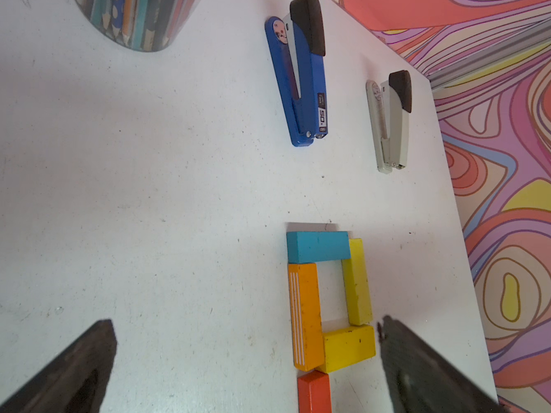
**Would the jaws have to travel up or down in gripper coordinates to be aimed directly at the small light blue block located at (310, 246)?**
Down

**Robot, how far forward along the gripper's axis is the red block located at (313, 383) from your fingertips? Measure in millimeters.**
About 84 mm

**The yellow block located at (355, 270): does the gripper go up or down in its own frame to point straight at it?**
Down

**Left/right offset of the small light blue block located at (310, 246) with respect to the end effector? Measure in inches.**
Right 2.6 in

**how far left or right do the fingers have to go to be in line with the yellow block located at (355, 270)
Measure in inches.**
Right 5.0 in

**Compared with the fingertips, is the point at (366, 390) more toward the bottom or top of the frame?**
Bottom

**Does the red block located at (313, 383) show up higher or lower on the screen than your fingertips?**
Lower

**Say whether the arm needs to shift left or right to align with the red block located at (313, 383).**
Right

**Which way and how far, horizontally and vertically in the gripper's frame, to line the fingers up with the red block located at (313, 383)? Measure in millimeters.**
Right 62 mm, then down 181 mm

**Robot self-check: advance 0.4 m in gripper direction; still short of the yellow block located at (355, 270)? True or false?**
False

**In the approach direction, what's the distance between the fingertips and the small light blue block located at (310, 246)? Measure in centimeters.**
About 15.6 cm

